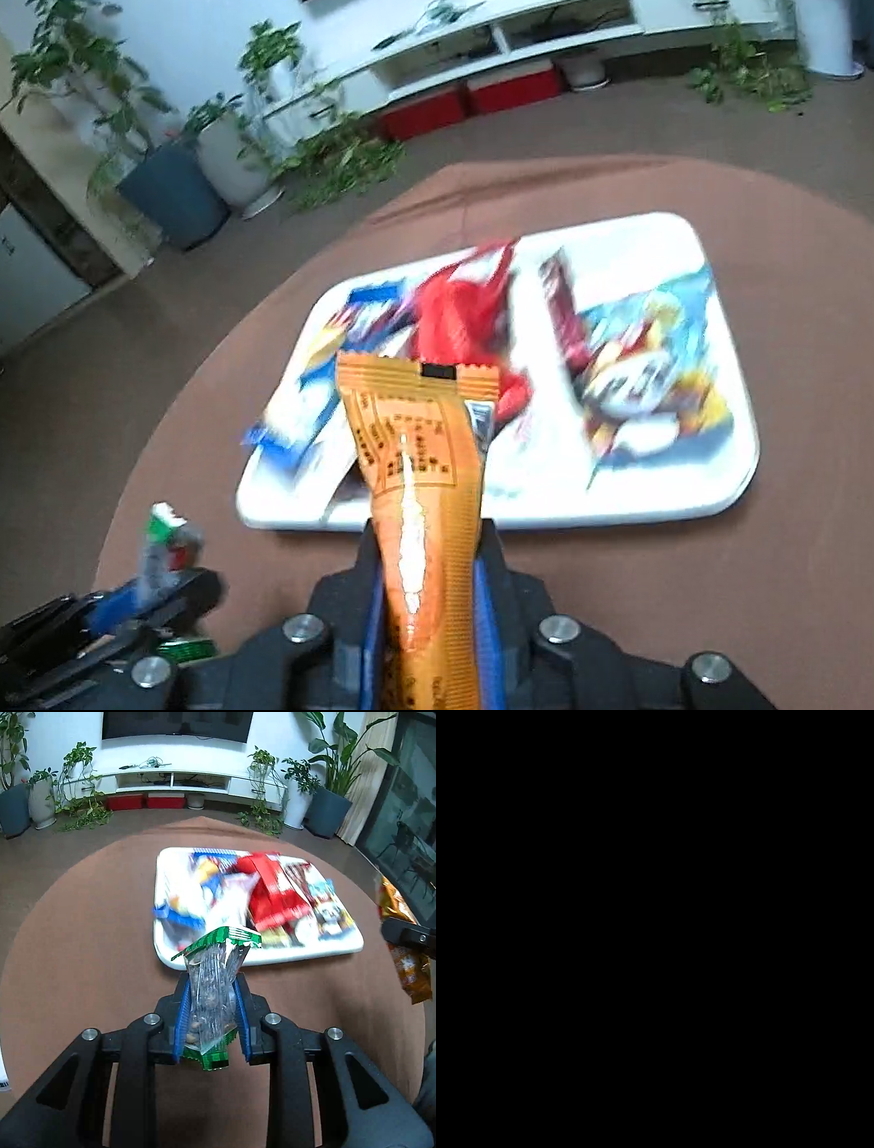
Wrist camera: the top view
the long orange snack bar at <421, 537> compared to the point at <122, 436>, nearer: The long orange snack bar at <421, 537>.
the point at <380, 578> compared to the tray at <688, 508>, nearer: The point at <380, 578>.
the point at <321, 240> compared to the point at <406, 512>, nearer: The point at <406, 512>.
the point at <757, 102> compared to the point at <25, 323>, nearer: The point at <757, 102>.
